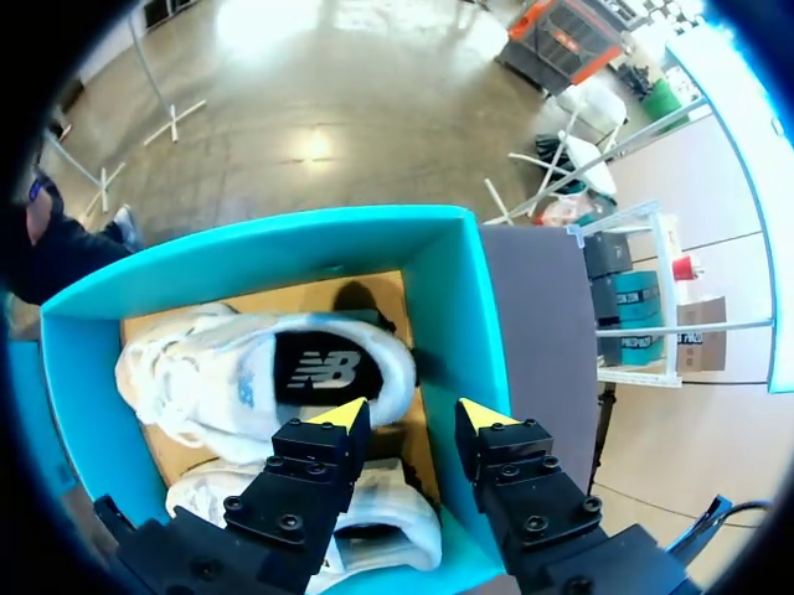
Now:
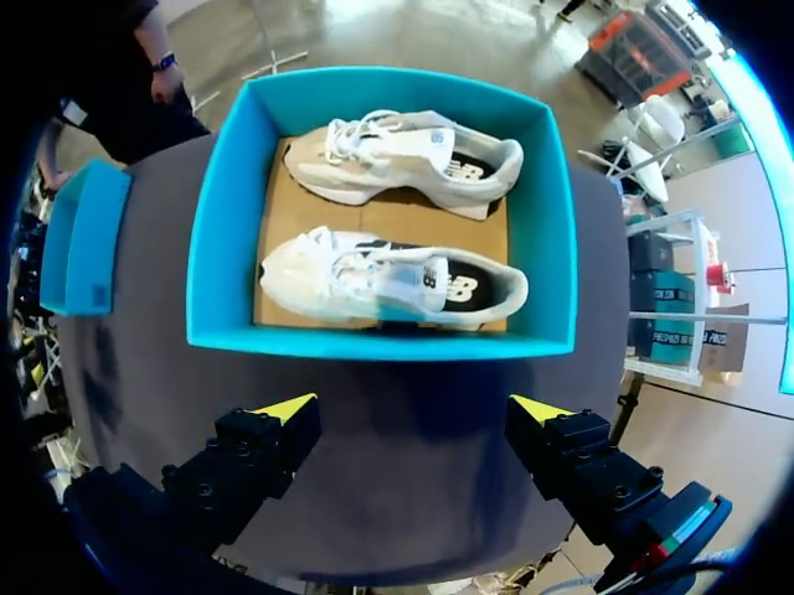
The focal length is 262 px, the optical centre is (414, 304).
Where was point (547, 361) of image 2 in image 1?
hidden
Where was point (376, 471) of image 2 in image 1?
out of view
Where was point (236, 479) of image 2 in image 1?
on the gripper
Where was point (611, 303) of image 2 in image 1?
[574, 403]
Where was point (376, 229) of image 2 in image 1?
hidden
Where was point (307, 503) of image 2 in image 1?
out of view
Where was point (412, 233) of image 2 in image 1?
hidden
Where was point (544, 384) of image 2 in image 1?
hidden
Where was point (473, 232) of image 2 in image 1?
hidden
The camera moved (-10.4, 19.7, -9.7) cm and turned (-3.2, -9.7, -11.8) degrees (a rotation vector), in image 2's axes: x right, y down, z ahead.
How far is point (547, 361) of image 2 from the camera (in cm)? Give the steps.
Same point in image 1: hidden, so can't triangulate
Estimated depth ≈ 37.5 cm
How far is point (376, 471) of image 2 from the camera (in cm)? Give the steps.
Same point in image 1: out of view, so can't triangulate
Estimated depth ≈ 33.7 cm
